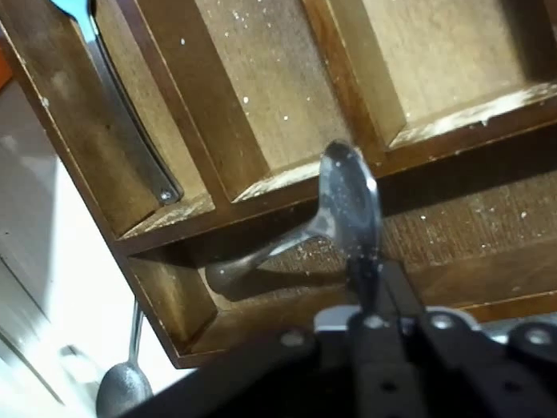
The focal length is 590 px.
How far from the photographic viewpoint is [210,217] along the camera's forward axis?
0.843ft

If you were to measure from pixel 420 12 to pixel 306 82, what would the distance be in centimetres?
5.6

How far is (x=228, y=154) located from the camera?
0.257 meters

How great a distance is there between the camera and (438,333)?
0.123m

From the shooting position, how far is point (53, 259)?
1.248ft

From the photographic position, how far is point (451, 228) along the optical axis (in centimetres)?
26.3

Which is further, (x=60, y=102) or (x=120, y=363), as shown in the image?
(x=120, y=363)

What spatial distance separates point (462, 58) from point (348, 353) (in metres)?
0.154

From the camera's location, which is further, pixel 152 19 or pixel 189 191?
pixel 189 191

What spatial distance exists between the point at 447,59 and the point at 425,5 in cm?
2.3

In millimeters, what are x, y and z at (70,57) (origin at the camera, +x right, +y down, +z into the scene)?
(-102, -74, 289)

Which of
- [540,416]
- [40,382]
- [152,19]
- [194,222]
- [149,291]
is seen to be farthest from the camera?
[40,382]

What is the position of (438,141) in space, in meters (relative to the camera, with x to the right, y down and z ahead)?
(0.056, -0.024, 0.207)

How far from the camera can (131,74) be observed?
0.969 feet

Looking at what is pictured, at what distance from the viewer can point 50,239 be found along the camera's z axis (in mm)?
374

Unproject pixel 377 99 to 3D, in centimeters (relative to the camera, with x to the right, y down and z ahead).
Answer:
(3.7, -4.1, 22.4)

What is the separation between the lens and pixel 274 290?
0.313 meters

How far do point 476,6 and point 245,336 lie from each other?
7.12 inches

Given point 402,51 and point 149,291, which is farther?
point 149,291

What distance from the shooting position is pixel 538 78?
0.722 feet

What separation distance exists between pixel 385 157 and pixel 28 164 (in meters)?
0.237

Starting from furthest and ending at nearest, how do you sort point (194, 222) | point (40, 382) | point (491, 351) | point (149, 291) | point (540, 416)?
point (40, 382) → point (149, 291) → point (194, 222) → point (491, 351) → point (540, 416)

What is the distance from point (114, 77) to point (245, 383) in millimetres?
226
